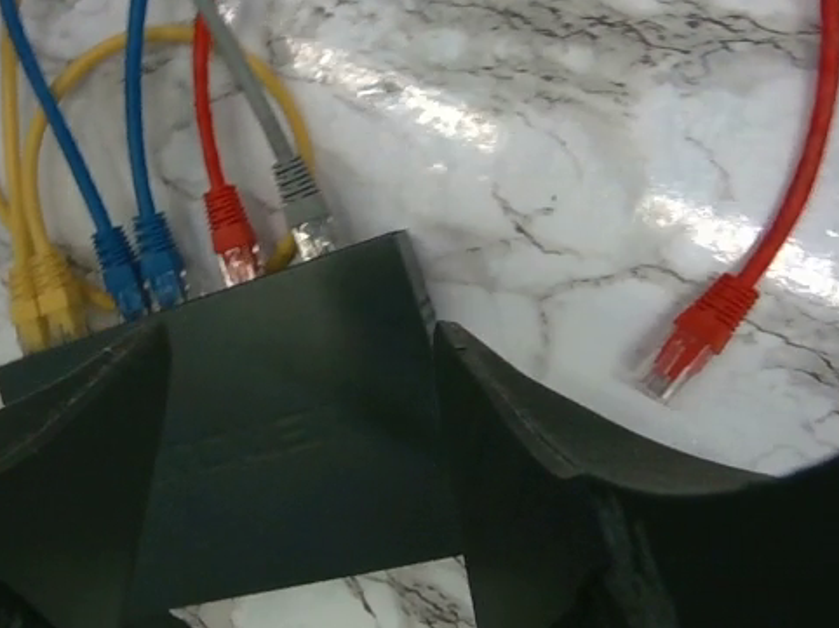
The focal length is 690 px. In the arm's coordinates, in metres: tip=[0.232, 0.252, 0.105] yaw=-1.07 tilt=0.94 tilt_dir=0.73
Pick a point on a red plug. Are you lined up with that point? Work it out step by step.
Red plug: at (702, 331)
Where the gripper would land, going straight down: (367, 319)
Gap right in the picture ~ 0.095 m
Gap up in the picture ~ -0.004 m
Picture right, in the arm's axes = (cos(yaw), sin(yaw)) = (cos(-1.07), sin(-1.07)) = (0.480, -0.877)
Picture up, in the arm's axes = (-sin(yaw), cos(yaw)) = (0.877, 0.480)
Move = gap right * picture right + gap up * picture up = 0.095 * (0.480, -0.877) + (-0.004) * (0.877, 0.480) = (0.042, -0.085) m
Target = tip + move = (0.232, 0.252) + (0.042, -0.085) = (0.274, 0.167) m
Distance to move = sqrt(0.042**2 + (-0.085)**2) = 0.095 m
Lined up (within 0.02 m)? 0.095 >= 0.02, so no
